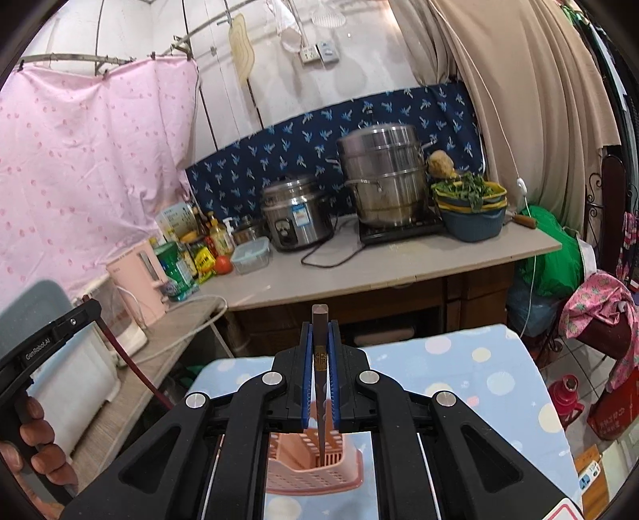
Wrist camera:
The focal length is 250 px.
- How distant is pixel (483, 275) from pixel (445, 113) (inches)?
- Best guess: 27.0 inches.
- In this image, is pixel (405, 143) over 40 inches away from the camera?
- No
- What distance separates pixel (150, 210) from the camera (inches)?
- Around 36.8 inches.
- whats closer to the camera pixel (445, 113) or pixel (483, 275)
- Should be pixel (483, 275).
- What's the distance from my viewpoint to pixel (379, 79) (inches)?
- The camera is 35.8 inches from pixel (379, 79).
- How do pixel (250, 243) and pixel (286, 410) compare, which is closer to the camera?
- It looks like pixel (286, 410) is nearer.
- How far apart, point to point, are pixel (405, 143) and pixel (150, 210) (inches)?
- The distance is about 43.0 inches.
